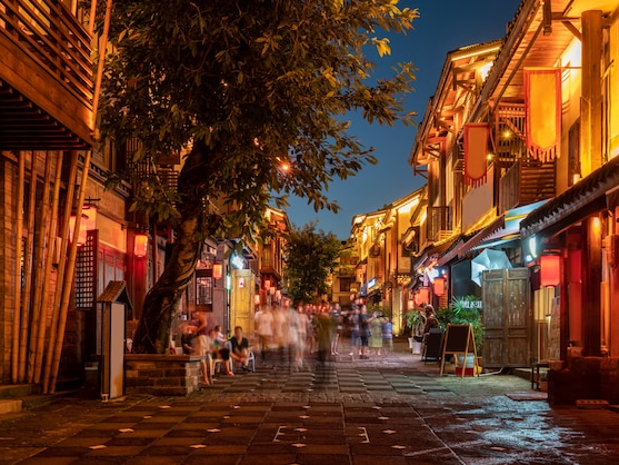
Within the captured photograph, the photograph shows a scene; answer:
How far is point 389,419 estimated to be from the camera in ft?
38.5

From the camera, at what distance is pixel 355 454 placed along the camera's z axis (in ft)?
29.0

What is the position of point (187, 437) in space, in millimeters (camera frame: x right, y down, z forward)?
(-1452, 2434, 9939)

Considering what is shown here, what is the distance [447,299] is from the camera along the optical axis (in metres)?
33.8

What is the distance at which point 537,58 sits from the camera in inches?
732

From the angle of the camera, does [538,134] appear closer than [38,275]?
No

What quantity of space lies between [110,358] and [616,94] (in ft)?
31.7

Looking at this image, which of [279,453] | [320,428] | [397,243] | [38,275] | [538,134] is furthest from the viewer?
[397,243]

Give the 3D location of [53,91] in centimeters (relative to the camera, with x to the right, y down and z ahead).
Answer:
(-335, -184, 1097)

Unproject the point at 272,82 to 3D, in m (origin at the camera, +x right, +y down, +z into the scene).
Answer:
(-0.60, -2.44, 13.65)

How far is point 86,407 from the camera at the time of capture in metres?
13.0

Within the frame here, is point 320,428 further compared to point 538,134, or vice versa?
point 538,134

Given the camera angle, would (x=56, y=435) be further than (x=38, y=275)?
No

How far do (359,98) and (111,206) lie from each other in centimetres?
849

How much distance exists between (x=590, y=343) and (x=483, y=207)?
11.0 m

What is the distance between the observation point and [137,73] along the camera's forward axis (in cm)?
1502

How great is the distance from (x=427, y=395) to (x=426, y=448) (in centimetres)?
636

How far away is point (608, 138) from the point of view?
48.0 feet

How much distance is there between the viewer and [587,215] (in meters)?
12.5

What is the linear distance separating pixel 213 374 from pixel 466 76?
46.9ft

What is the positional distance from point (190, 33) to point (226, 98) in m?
1.19

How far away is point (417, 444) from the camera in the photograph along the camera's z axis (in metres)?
9.57

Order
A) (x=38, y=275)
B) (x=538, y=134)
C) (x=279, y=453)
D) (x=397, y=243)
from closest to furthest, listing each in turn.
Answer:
(x=279, y=453)
(x=38, y=275)
(x=538, y=134)
(x=397, y=243)
